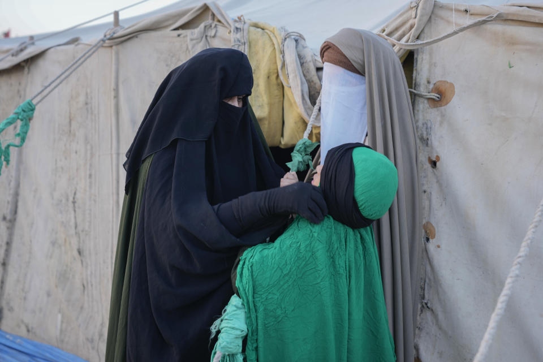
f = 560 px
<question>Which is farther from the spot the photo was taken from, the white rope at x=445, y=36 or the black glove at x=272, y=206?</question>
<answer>The white rope</answer>
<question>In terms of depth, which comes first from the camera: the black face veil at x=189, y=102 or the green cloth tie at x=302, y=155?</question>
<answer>The black face veil</answer>
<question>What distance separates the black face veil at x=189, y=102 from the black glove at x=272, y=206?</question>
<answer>0.35 metres</answer>
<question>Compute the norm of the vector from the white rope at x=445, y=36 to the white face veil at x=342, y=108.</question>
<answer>0.33 metres</answer>
